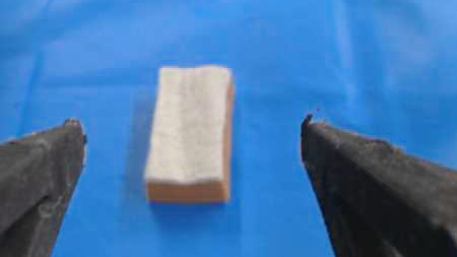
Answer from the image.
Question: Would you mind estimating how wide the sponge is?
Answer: 5.7 centimeters

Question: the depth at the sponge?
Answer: 45.5 centimeters

